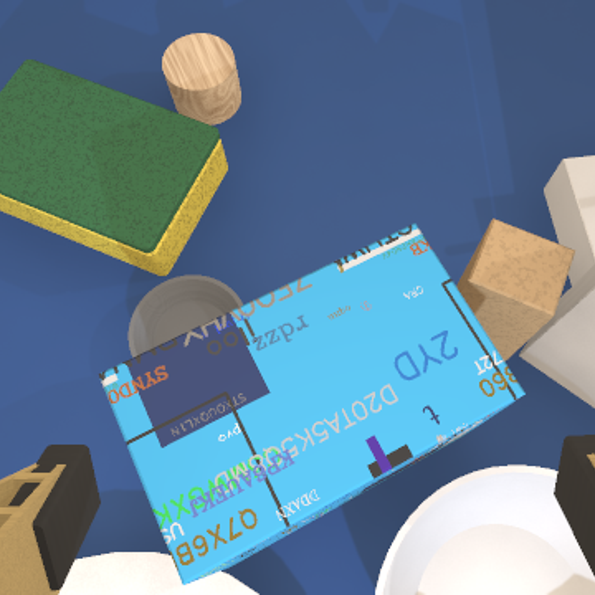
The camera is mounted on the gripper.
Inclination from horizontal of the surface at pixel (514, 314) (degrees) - 90°
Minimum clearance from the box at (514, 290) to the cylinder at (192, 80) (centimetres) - 14.5 cm
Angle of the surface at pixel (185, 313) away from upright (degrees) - 89°
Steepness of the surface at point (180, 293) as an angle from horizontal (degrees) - 51°
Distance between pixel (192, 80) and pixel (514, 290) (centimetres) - 18.4 cm
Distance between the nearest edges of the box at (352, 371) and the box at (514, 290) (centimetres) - 0.9 cm
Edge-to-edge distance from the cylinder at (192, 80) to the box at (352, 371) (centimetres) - 13.0 cm
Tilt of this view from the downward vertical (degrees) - 21°
